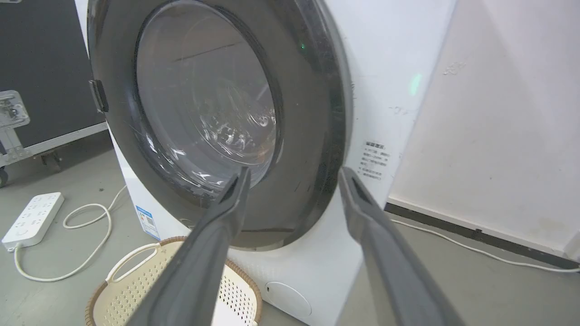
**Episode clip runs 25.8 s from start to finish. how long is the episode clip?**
The episode clip is 25.8 s long.

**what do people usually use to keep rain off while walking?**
An umbrella

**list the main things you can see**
Washing machine, woven basket, power strip, cables, dark case, gripper fingers

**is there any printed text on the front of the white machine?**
Yes, some small dark print

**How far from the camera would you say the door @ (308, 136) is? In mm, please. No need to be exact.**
247 mm.

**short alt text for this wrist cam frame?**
Gripper facing a front-loading washing machine

